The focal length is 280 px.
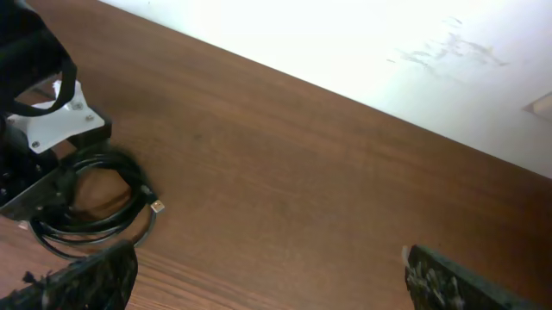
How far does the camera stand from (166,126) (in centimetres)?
44.6

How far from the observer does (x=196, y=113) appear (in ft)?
1.538

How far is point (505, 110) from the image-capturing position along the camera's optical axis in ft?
1.613

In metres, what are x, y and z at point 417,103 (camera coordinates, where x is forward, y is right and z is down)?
(0.534, 0.275, -0.097)

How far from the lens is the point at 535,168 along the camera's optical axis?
597 millimetres

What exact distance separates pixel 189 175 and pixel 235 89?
18.2 cm

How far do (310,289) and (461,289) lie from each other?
0.358 metres

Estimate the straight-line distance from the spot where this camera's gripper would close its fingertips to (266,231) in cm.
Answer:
32.6

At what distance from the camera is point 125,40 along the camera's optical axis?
498 millimetres

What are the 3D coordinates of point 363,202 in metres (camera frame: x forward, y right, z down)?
(0.471, 0.152, 0.081)

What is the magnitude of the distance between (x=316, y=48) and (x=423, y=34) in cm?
16.7

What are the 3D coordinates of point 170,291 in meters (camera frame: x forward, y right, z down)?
(0.349, -0.130, 0.172)

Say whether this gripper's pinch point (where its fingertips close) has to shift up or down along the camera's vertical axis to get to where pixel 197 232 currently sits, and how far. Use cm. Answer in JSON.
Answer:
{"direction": "down", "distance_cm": 7.4}

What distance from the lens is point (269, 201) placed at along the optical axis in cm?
43.2

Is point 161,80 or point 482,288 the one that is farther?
point 161,80

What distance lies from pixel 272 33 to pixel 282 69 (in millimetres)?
80

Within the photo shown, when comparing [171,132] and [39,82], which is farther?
[171,132]

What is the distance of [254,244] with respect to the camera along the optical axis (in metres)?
0.399

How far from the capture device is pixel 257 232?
40.7 centimetres

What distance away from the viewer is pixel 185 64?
508 millimetres

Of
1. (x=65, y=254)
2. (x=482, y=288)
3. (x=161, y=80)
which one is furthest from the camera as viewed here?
(x=161, y=80)

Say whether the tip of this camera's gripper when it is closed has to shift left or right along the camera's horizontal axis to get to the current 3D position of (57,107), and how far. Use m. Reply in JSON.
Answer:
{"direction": "left", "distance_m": 0.196}

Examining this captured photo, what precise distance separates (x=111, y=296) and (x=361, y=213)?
430mm

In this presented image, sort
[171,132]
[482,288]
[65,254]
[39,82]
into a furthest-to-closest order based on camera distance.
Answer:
[171,132] > [65,254] > [39,82] > [482,288]

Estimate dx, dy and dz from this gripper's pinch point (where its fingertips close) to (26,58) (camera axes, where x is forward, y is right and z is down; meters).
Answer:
(0.108, -0.181, -0.105)

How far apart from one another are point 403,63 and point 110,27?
52.0 centimetres
